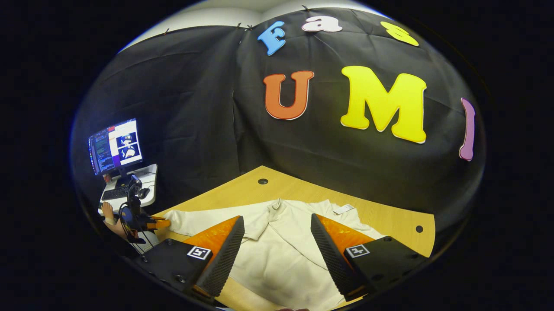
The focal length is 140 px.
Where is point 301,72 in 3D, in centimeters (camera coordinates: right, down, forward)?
(11.5, -47.2, 53.4)

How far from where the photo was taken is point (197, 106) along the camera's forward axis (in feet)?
2.66

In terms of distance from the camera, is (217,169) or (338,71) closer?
(338,71)

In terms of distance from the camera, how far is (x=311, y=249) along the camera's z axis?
306 millimetres

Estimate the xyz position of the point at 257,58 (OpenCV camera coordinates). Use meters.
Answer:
(-0.126, -0.726, 0.655)

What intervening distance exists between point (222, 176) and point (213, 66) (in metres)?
1.02

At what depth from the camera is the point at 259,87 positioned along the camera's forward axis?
0.75m

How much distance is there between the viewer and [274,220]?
1.480ft

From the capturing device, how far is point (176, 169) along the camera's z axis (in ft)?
2.98

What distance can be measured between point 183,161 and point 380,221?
4.296 ft

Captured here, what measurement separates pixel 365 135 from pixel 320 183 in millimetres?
361

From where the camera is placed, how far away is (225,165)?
3.508 ft

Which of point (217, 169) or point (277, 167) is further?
point (217, 169)

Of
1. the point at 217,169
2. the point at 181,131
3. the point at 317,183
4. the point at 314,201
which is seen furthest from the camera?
the point at 217,169

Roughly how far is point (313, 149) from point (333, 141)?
0.378 ft

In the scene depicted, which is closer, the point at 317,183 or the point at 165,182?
the point at 317,183

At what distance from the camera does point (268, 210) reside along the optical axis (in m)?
0.50

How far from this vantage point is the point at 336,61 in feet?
1.35

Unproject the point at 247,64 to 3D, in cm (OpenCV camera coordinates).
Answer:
(-20.3, -72.6, 71.2)

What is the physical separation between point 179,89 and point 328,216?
126.1 cm

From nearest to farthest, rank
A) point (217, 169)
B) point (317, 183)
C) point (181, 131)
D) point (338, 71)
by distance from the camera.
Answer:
point (338, 71), point (317, 183), point (181, 131), point (217, 169)

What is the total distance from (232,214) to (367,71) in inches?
32.80

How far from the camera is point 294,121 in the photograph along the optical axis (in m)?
0.66
